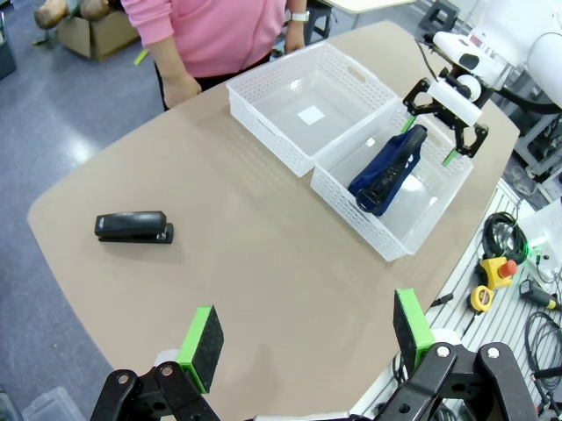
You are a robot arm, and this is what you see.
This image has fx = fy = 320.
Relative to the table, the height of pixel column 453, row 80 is 26cm.
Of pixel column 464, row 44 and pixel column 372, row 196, pixel column 464, row 44 is higher.
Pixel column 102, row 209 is 0cm above the table.
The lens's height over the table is 46cm.
